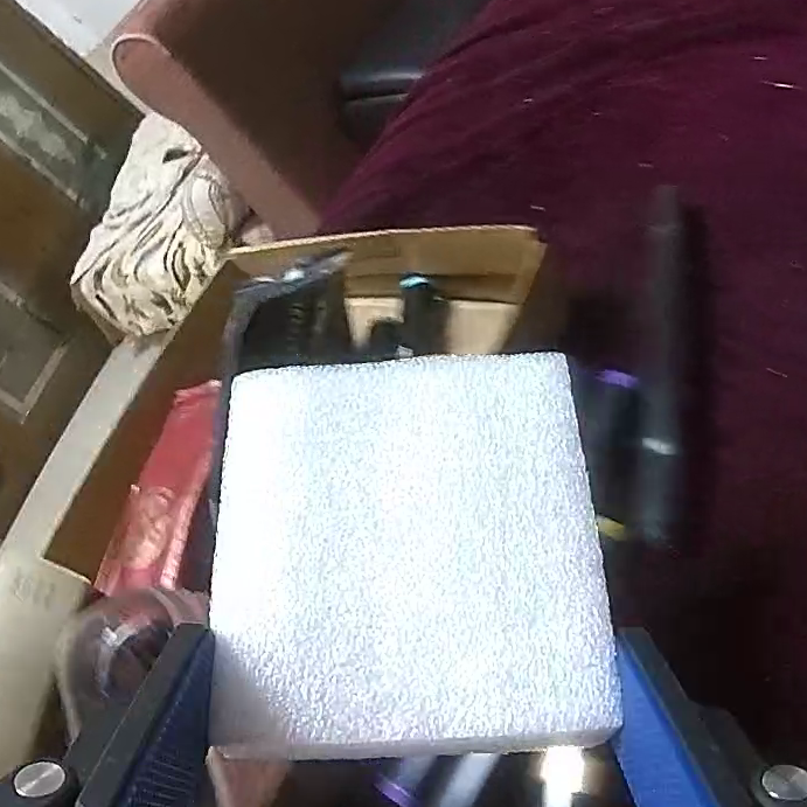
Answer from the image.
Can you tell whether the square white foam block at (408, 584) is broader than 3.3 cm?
yes
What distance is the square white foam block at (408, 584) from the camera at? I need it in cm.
11.9 cm
